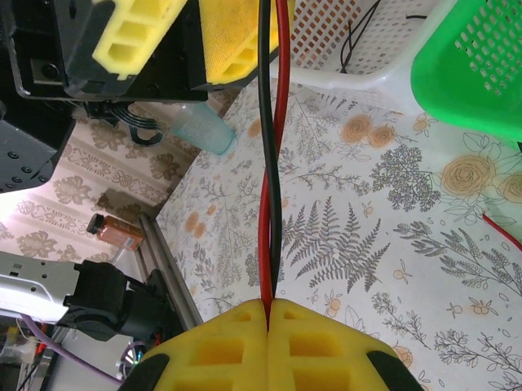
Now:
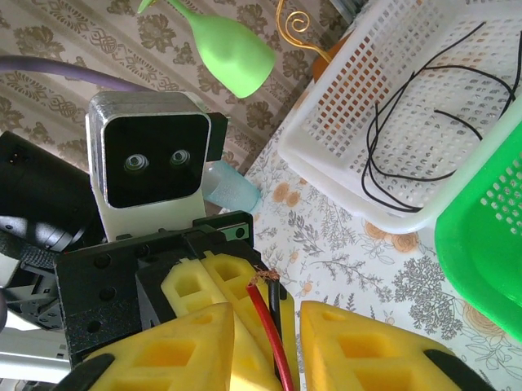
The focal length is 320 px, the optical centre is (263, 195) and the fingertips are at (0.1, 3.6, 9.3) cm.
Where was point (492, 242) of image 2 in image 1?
[467, 92]
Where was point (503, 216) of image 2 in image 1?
[477, 66]
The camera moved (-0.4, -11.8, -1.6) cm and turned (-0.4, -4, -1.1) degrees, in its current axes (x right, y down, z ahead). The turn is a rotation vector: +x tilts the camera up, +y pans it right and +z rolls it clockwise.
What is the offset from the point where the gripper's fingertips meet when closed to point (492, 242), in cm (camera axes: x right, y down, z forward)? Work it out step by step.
In image 1: (467, 92)
Lens distortion: small
Corrected for the turn = (467, 92) rotated by (0.4, 4, 1.1) degrees = (503, 89)
Parallax in y = 89 − 242 = -153 px
Pixels from centre = 89 − 195 = -106 px
Depth = (focal length × move down − pixels from centre × move ahead) ÷ parallax = (320 × (-11.8) − (-106) × (-1.6)) ÷ (-153) = (-3776 − 169.6) ÷ (-153) = -3945.6 ÷ (-153) = 25.8 cm
Right of the camera ≈ 18.8 cm
Down from the camera ≈ 3.9 cm
From the fingertips = (right, down, depth) − fingertips = (18.8, 3.9, 25.8) − (0.1, 3.6, 9.3) = (18.7, 0.3, 16.5) cm
Between the fingers? no
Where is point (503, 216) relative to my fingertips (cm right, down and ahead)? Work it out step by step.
In image 1: (477, 66)
Lens distortion: small
Corrected for the turn = (477, 66) rotated by (0.4, 4, 1.1) degrees = (514, 61)
Parallax in y = 61 − 216 = -155 px
Pixels from centre = 61 − 195 = -134 px
Depth = (focal length × move down − pixels from centre × move ahead) ÷ parallax = (320 × (-11.8) − (-134) × (-1.6)) ÷ (-155) = (-3776 − 214.4) ÷ (-155) = -3990.4 ÷ (-155) = 25.7 cm
Right of the camera ≈ 19.6 cm
Down from the camera ≈ 1.7 cm
From the fingertips = (right, down, depth) − fingertips = (19.6, 1.7, 25.7) − (0.1, 3.6, 9.3) = (19.5, -1.9, 16.4) cm
Between the fingers? no
